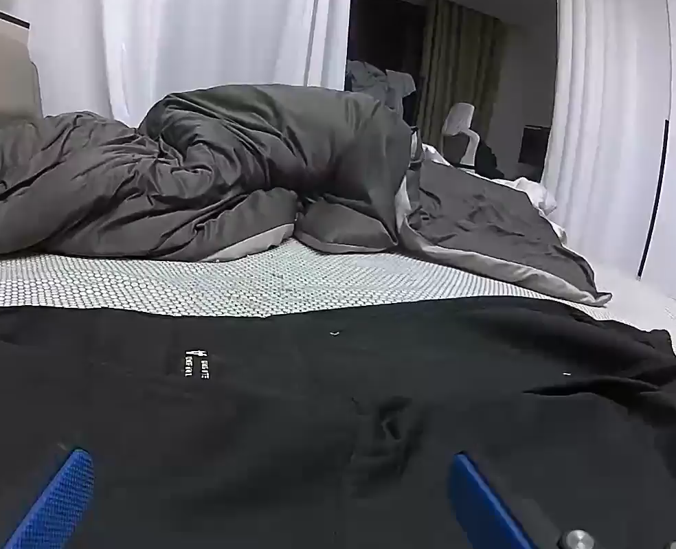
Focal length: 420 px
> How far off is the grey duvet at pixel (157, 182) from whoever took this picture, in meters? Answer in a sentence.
That's 0.683 m.
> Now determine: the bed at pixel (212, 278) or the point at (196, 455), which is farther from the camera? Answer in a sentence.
The bed at pixel (212, 278) lies farther out.
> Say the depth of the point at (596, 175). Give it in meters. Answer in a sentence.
It's roughly 2.479 m from the lens.
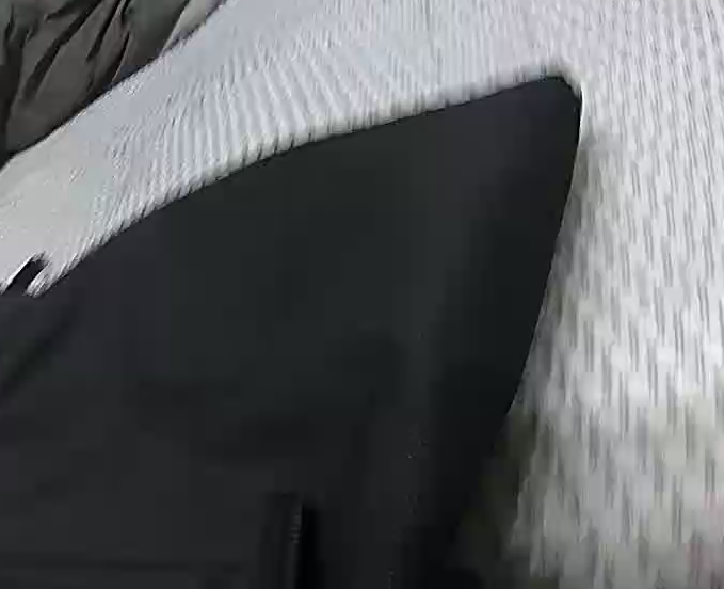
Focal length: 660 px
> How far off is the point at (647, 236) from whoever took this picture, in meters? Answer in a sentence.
That's 0.150 m.
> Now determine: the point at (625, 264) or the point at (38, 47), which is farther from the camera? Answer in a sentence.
The point at (38, 47) lies farther out.
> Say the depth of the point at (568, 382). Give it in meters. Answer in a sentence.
It's roughly 0.138 m from the lens.
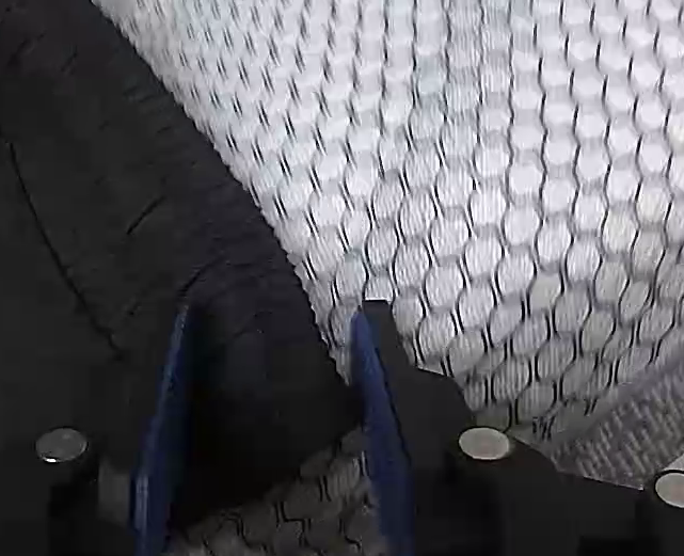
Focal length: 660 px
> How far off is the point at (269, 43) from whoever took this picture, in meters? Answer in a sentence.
That's 0.186 m.
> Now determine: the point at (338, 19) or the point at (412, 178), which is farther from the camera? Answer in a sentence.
The point at (338, 19) lies farther out.
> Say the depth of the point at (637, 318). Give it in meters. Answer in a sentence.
It's roughly 0.134 m from the lens.
